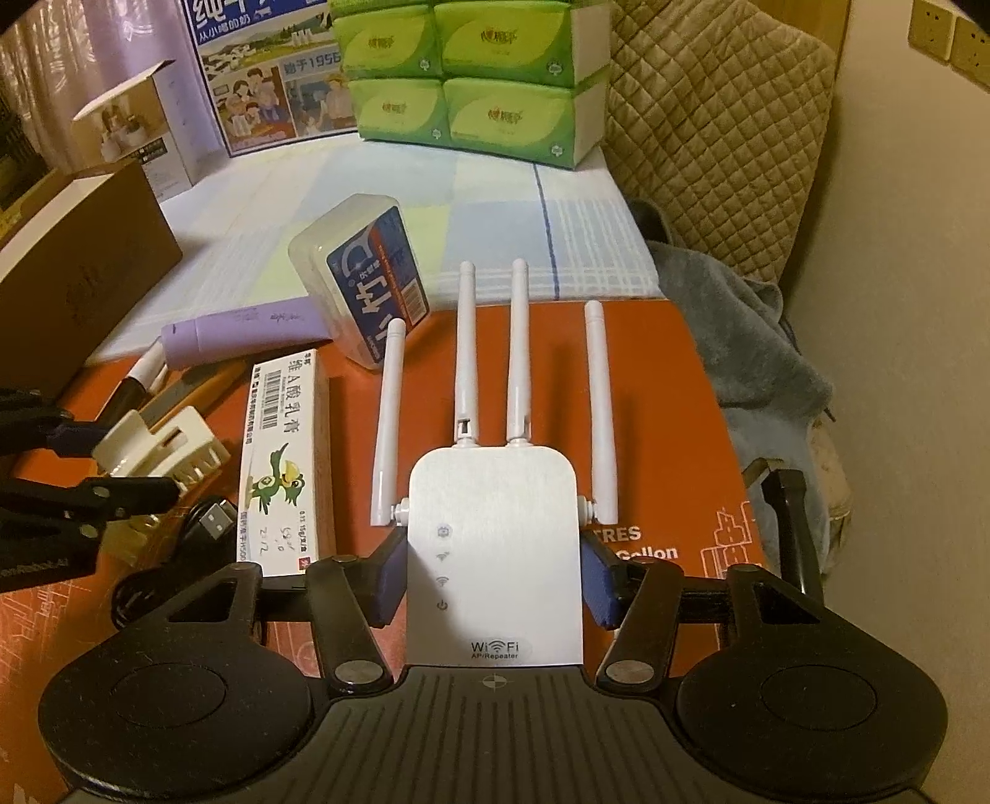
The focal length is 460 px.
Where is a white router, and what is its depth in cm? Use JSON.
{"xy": [493, 520], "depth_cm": 13.2}
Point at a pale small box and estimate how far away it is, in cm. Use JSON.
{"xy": [286, 495], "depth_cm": 18.1}
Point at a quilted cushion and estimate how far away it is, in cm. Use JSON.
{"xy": [719, 96], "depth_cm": 45.2}
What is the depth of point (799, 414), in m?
0.548
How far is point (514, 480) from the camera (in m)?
0.137
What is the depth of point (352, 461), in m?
0.220
